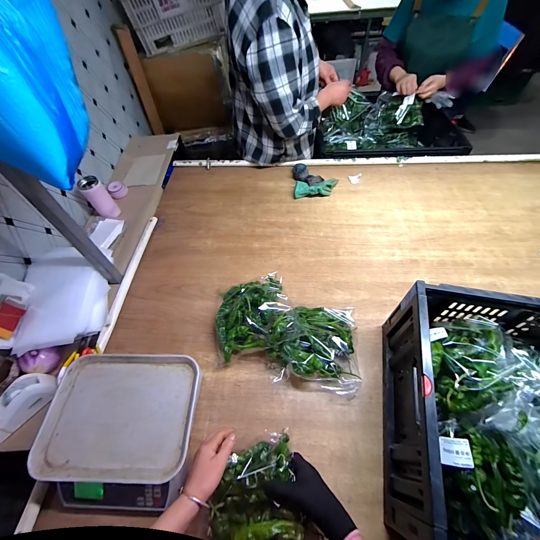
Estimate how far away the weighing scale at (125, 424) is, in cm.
53.9
